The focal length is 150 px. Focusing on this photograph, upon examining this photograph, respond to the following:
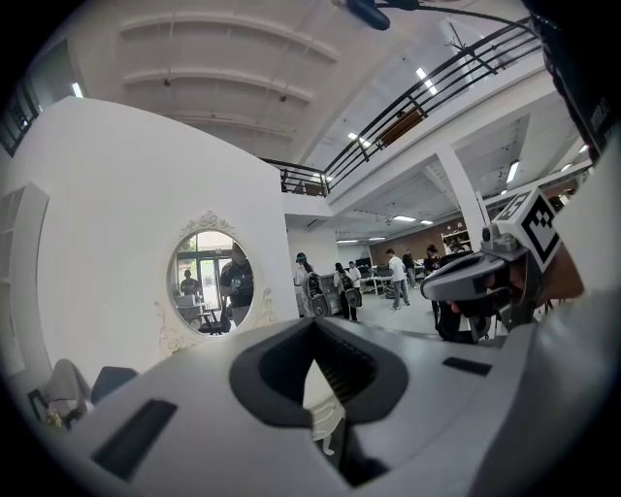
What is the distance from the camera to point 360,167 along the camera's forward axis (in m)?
2.623

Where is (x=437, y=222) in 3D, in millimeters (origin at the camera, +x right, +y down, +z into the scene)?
(5400, -1037, 5144)

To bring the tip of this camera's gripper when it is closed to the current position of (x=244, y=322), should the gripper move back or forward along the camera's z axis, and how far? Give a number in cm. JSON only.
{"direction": "forward", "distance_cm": 57.6}

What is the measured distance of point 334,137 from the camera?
449.9 cm

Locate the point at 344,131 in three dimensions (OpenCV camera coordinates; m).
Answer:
(1.169, -4.060, 4.311)

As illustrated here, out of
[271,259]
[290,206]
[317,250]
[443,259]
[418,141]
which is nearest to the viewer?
[271,259]

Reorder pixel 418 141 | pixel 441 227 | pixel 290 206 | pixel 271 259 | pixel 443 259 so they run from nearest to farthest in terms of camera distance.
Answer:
pixel 271 259 < pixel 443 259 < pixel 418 141 < pixel 290 206 < pixel 441 227

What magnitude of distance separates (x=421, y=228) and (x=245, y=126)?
770.9 centimetres

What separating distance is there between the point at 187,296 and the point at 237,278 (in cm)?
28.6

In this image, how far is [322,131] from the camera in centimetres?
349.4

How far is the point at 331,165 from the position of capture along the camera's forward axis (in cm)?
339.7

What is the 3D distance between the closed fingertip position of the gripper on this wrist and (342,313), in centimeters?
430.8

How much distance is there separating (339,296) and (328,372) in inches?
167.12

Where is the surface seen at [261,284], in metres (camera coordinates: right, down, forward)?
(-0.280, 0.213, 0.780)

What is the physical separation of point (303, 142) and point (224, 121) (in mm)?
2603

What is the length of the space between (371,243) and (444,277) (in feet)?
19.662

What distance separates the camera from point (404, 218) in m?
3.969

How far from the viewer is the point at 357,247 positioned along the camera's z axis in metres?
5.591

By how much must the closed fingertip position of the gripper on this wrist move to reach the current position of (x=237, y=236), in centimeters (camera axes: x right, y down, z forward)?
(-42.6, -11.2, 66.1)

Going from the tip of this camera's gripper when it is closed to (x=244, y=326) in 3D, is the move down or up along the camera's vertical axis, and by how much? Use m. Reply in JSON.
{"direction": "down", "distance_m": 0.370}

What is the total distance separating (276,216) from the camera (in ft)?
3.175

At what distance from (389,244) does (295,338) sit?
6453 millimetres

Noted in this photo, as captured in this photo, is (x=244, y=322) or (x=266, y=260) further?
(x=266, y=260)

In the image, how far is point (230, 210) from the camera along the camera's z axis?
79.5 cm

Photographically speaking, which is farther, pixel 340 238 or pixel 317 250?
pixel 340 238

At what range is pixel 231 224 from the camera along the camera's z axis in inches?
30.69

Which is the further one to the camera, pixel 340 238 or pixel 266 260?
pixel 340 238
